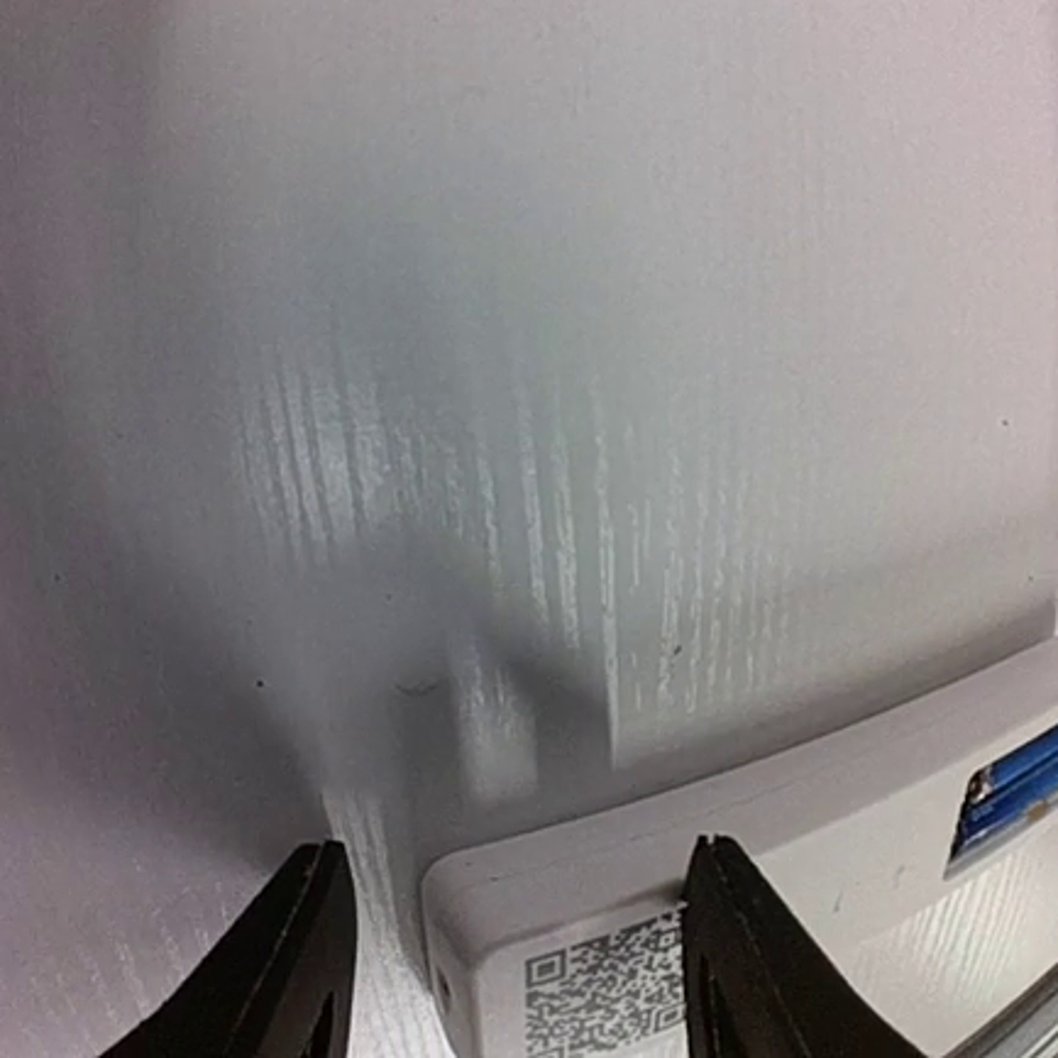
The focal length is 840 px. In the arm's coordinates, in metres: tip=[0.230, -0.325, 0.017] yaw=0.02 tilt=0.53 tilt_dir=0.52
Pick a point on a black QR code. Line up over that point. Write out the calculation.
Black QR code: at (612, 990)
Spot straight below the gripper: (511, 887)
Error right in the picture ~ 0.012 m
Error up in the picture ~ -0.018 m
Picture right, in the arm's axes = (cos(yaw), sin(yaw)) = (cos(0.02), sin(0.02)) = (1.000, 0.020)
Picture up, in the arm's axes = (-sin(yaw), cos(yaw)) = (-0.020, 1.000)
Move = error right * picture right + error up * picture up = 0.012 * (1.000, 0.020) + (-0.018) * (-0.020, 1.000) = (0.012, -0.018) m
Target = tip + move = (0.230, -0.325) + (0.012, -0.018) = (0.242, -0.343) m
Distance to move = sqrt(0.012**2 + (-0.018)**2) = 0.022 m
Lined up already (within 0.02 m)? 0.022 >= 0.02, so no
